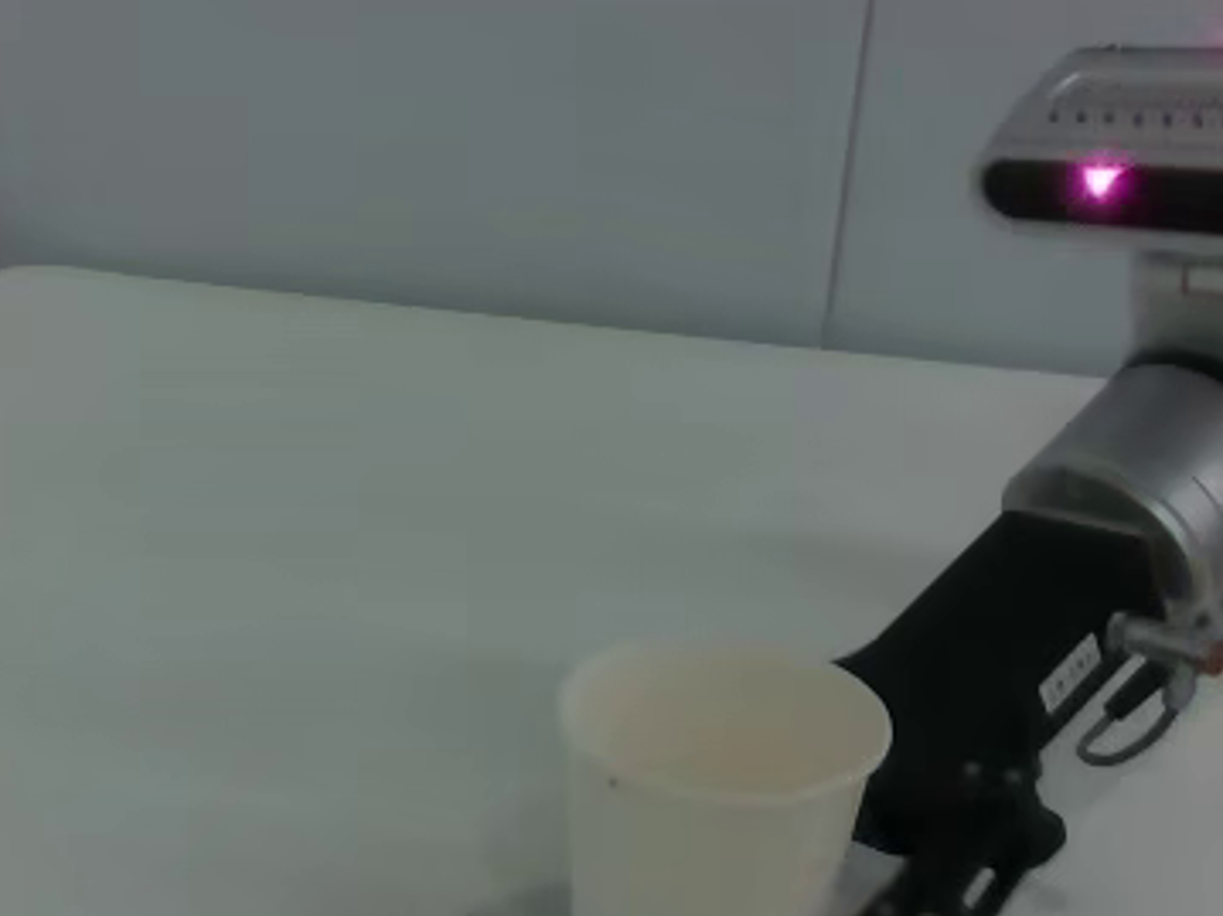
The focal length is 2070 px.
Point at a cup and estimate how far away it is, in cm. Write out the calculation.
Pixel: (717, 853)
Endpoints: (570, 862), (846, 848)
Span in pixels = √((846 - 570)² + (862 - 848)²) = 276 px
True span ≈ 5.9 cm
Depth = focal length · true span / span in pixels = 2070 · 5.9 / 276 = 44.2 cm
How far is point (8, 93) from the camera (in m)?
0.913
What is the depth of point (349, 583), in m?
0.677
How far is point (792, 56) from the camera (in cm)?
84.2
